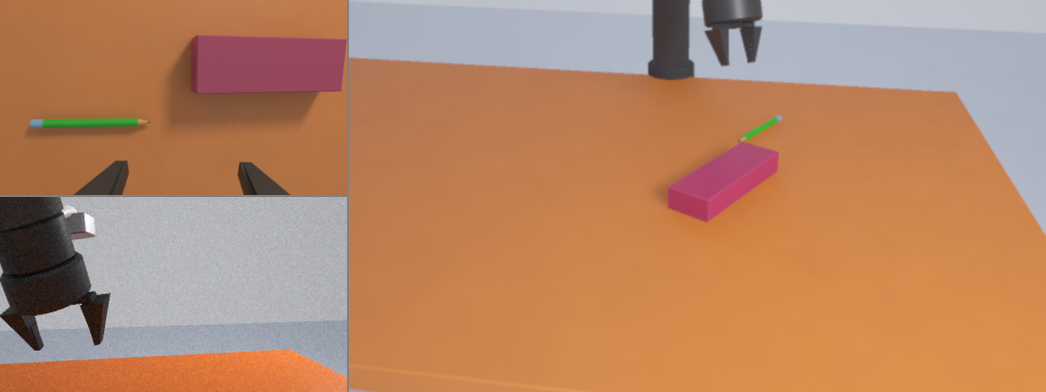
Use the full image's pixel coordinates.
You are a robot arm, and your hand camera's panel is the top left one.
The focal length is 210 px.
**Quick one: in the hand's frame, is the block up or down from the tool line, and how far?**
Just 0.9 in up.

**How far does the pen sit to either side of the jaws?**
3.9 in to the left to line up with the pen.

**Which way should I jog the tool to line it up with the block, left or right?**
Pretty sure it's right.

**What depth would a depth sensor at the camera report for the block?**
Roughly 8.6 in from the viewpoint.

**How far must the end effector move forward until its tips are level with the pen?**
Close to 3.8 in.

